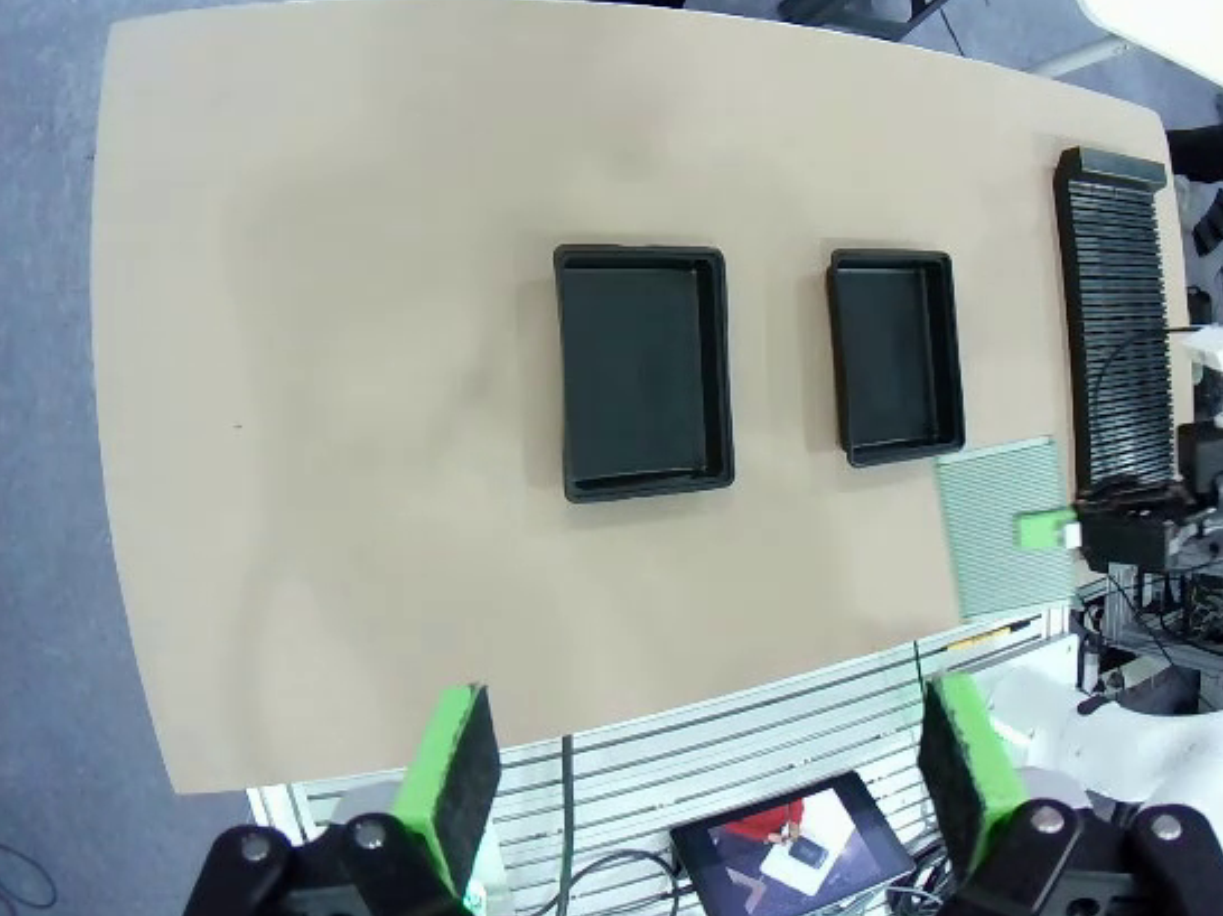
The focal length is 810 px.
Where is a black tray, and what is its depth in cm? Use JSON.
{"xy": [641, 310], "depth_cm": 63.0}
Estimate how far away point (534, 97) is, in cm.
58.2
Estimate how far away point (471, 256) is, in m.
0.571
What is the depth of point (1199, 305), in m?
2.226
